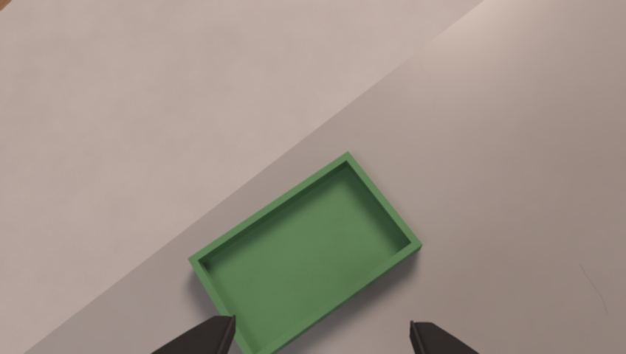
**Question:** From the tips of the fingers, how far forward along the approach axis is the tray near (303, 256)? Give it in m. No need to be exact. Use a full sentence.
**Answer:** Along the gripper's pointing direction, the tray near (303, 256) lies ahead of the fingertips by 0.11 m.

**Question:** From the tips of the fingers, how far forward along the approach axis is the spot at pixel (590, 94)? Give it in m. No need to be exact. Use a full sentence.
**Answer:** Along the gripper's pointing direction, the spot at pixel (590, 94) lies ahead of the fingertips by 0.15 m.

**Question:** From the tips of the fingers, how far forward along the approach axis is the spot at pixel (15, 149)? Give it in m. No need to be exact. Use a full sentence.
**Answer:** Along the gripper's pointing direction, the spot at pixel (15, 149) lies ahead of the fingertips by 0.16 m.

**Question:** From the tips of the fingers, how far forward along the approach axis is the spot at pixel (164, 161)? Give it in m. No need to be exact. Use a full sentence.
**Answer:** Along the gripper's pointing direction, the spot at pixel (164, 161) lies ahead of the fingertips by 0.15 m.

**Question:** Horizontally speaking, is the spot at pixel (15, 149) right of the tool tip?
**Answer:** No.

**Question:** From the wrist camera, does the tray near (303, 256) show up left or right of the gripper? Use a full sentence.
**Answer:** Relative to my fingers, the tray near (303, 256) is on my left.

